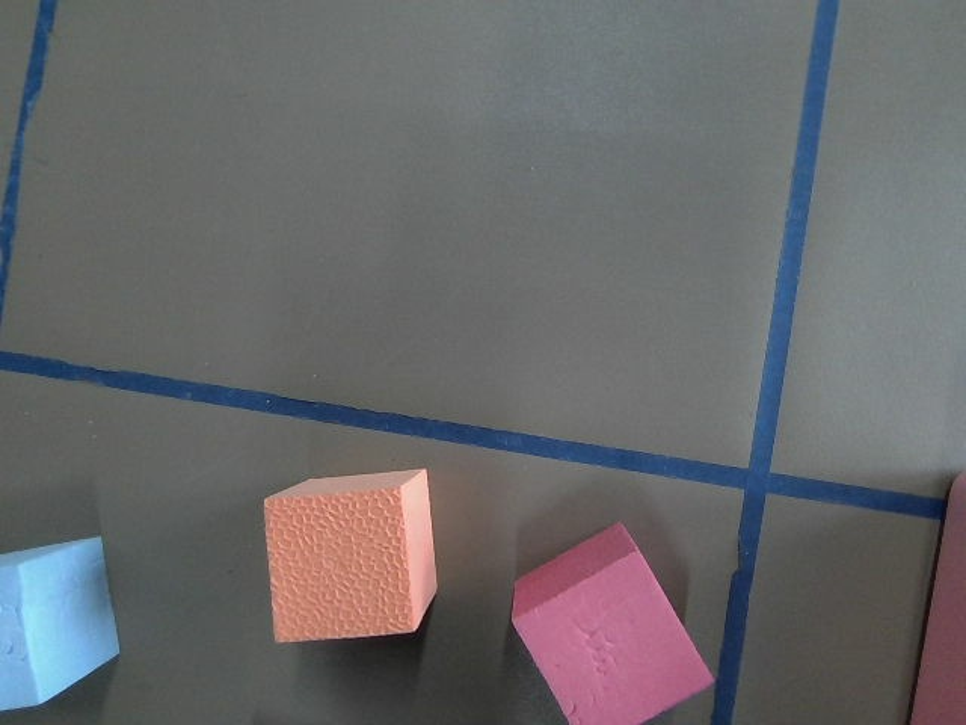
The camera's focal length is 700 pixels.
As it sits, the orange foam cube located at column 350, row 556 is 6.1 cm tall.
